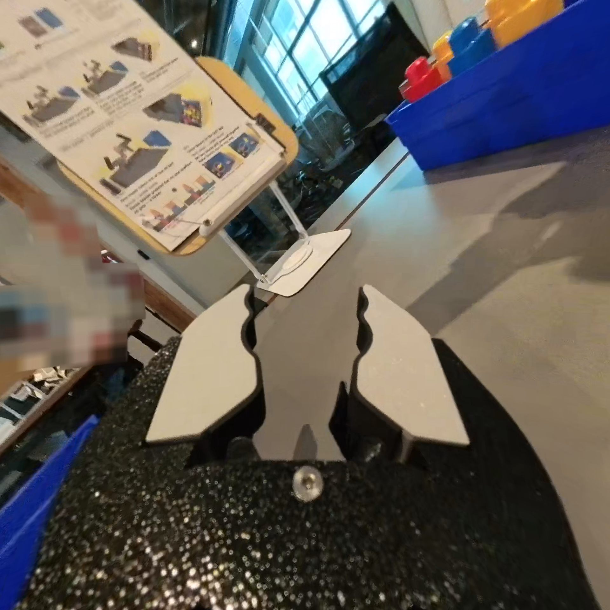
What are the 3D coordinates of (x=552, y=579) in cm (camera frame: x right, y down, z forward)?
(4.0, 4.5, 4.2)

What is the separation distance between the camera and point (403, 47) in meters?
1.215

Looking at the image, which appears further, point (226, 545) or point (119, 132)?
point (119, 132)

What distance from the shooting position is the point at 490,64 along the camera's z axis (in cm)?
25.0

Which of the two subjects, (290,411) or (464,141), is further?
(464,141)

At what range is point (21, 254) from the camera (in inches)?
110.78

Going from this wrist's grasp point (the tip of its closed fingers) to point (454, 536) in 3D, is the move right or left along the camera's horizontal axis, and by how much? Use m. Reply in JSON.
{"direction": "right", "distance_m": 0.025}

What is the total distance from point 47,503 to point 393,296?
1.267 ft

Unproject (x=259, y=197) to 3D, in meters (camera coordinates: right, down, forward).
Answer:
(-0.674, -1.585, 3.784)

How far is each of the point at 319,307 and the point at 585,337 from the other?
9.46 inches

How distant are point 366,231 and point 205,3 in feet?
18.422

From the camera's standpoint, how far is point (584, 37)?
196 mm

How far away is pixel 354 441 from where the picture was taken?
17.6 cm

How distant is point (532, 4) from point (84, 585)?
1.366ft

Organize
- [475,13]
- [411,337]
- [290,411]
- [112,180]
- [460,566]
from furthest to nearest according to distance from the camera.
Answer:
[475,13] → [112,180] → [290,411] → [411,337] → [460,566]

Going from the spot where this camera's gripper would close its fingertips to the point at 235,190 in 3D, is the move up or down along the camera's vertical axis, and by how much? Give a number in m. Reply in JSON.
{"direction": "up", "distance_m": 0.185}

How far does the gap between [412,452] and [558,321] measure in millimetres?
149

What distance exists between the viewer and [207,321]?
98 millimetres

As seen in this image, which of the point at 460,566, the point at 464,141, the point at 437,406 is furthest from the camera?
the point at 464,141

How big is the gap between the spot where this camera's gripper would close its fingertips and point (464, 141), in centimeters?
35.0

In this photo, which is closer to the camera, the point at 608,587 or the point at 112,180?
the point at 608,587

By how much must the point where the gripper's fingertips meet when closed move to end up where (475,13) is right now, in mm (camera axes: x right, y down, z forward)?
(1909, -3248, 2718)

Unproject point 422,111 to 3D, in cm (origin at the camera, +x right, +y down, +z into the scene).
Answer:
(15.6, -25.7, 34.1)

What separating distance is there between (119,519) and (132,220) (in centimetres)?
42.9

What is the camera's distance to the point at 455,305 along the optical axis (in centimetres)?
20.1

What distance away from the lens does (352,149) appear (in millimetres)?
3023

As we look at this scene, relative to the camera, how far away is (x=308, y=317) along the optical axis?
1.108 feet
